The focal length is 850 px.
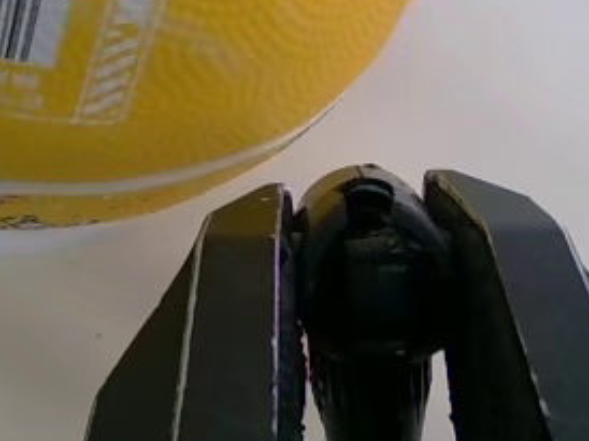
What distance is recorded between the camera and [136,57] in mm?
102

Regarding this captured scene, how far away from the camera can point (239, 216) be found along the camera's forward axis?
89 millimetres

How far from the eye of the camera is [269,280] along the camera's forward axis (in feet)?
0.25

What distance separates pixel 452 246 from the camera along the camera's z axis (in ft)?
0.29

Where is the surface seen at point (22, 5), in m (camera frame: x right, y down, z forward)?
(-0.030, -0.024, 0.092)

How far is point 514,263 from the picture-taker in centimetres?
7.5

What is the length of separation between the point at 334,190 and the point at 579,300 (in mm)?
30

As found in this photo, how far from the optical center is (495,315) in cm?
7.4

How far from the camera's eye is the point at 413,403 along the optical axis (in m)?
0.09

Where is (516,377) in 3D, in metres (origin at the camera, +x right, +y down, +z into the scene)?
(0.017, 0.012, 0.068)

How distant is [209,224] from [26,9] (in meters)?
0.03

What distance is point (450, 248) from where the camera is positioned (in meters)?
0.09

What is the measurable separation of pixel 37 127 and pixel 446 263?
0.177ft

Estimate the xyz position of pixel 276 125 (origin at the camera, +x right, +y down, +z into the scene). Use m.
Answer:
(-0.003, -0.015, 0.128)

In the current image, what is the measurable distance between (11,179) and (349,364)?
5.6 cm

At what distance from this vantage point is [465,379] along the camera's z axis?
84mm
